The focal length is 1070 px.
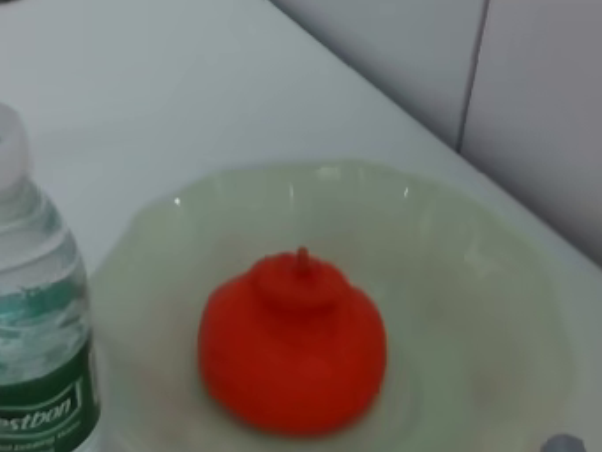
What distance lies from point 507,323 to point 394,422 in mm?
72

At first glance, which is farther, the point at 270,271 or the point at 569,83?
the point at 569,83

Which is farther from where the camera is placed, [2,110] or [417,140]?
[417,140]

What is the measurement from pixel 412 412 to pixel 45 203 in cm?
20.2

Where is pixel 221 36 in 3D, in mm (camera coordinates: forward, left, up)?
(741, 53, 129)

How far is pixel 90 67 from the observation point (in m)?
0.704

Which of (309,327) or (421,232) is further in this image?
(421,232)

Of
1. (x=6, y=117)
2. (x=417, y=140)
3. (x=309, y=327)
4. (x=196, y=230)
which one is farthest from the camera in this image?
(x=417, y=140)

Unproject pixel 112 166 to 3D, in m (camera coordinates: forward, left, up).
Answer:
(0.630, 0.108, 0.034)

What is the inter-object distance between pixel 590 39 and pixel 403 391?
214 mm

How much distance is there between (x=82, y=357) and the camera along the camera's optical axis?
0.419 m

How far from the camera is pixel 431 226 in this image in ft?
1.791

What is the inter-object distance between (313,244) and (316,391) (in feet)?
0.356

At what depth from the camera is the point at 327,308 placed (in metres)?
0.466

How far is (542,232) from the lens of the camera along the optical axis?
60.8 centimetres

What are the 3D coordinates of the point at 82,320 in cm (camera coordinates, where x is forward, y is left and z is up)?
(41.1, 8.2, -3.6)

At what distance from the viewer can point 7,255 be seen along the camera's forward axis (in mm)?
378

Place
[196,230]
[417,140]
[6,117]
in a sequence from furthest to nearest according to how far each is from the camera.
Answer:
[417,140], [196,230], [6,117]

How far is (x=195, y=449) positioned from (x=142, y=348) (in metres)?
0.050

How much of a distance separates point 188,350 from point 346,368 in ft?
0.263

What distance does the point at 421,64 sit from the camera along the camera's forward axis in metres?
0.681

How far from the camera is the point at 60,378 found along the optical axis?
1.352 feet

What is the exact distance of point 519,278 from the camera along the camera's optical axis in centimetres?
51.2
